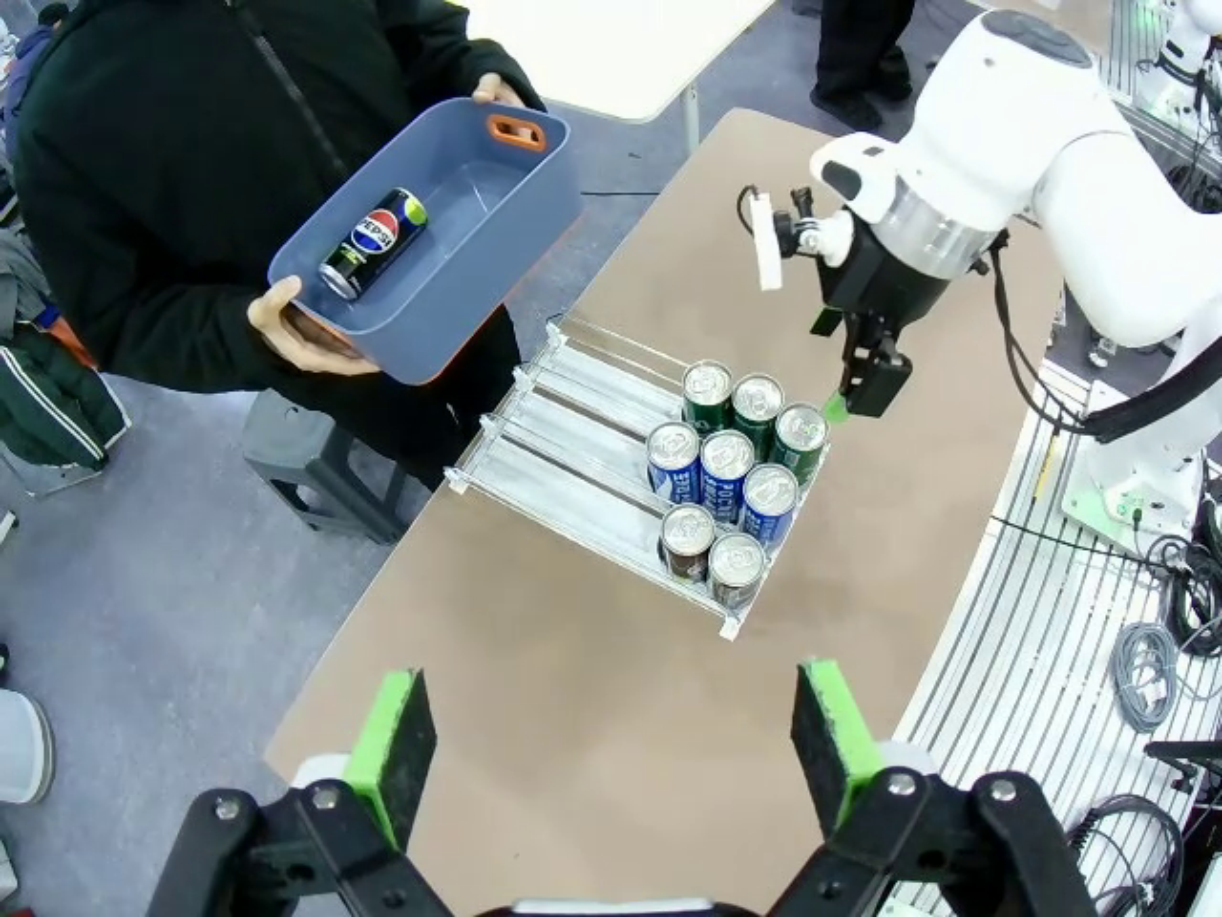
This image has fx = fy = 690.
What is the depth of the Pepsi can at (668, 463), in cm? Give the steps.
Physical size ≈ 4.5 cm
Edges: (650, 463), (697, 463)
Size in pixels = 697 − 650 = 47 px
Depth = focal length × physical size / size in pixels = 690 × 4.5 / 47 = 66.1 cm
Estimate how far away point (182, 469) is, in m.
1.94
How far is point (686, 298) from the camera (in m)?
0.88
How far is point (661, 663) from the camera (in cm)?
70.9
